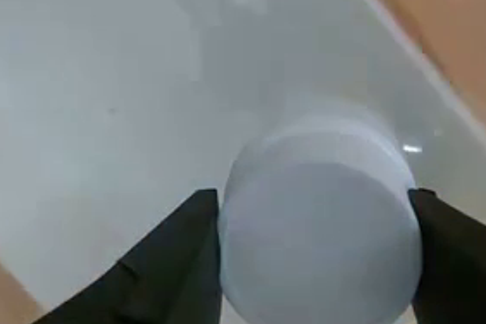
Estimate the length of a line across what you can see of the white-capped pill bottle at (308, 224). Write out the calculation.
Real size: about 3.3 cm
Endpoints: (219, 224), (417, 224)
Apparent size = 417 - 219 = 198 px
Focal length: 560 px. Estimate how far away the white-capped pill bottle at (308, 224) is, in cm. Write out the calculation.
Distance = focal length * real size / apparent size = 560 * 3.3 / 198 = 9.3 cm
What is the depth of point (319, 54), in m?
0.198
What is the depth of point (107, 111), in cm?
21.0
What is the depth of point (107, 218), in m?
0.220
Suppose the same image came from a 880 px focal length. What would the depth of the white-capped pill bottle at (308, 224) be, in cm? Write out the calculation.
Distance = focal length * real size / apparent size = 880 * 3.3 / 198 = 14.7 cm
